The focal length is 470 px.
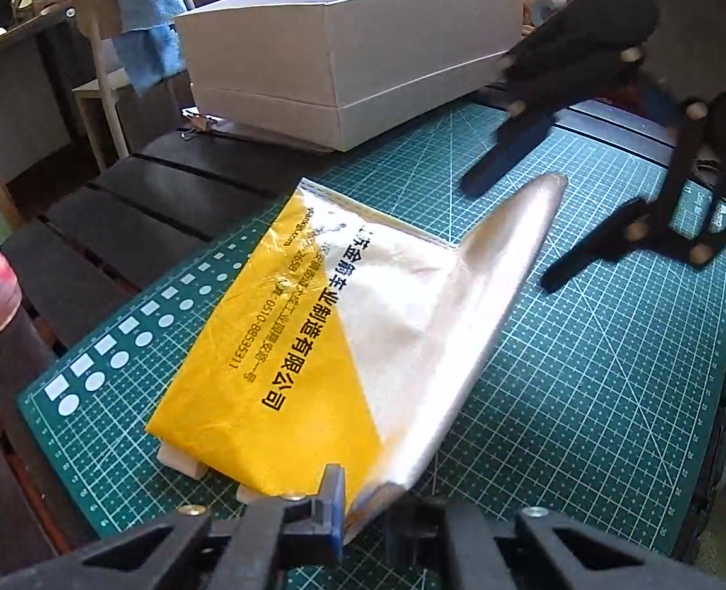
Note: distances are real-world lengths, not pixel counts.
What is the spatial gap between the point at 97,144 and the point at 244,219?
129.2cm

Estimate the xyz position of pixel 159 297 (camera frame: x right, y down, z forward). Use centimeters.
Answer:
(-11.8, -0.2, 25.4)

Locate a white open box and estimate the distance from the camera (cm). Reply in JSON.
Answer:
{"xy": [358, 56], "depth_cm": 30.2}

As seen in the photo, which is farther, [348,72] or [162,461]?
[348,72]

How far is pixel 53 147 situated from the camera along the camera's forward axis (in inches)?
66.25

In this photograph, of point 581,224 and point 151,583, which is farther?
point 581,224

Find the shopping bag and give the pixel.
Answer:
(340, 338)

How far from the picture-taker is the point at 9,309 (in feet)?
0.844

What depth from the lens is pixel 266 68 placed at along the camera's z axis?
33.4cm

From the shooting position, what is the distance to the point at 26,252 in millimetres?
328

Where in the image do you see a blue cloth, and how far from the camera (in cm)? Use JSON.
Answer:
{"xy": [144, 29], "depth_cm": 89.4}

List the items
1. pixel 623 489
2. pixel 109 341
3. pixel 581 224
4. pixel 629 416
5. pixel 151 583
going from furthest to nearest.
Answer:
pixel 581 224 → pixel 109 341 → pixel 629 416 → pixel 623 489 → pixel 151 583

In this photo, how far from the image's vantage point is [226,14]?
321 mm

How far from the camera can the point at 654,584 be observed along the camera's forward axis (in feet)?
0.180

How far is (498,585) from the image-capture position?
6.1cm

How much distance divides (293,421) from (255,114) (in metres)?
0.303

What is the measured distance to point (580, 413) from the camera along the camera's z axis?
177mm

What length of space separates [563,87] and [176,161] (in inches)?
13.30

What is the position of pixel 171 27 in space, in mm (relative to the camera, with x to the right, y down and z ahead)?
(-469, -691, 966)

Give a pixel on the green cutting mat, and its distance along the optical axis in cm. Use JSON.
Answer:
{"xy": [603, 365], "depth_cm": 19.4}

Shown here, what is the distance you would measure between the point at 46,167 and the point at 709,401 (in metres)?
2.259
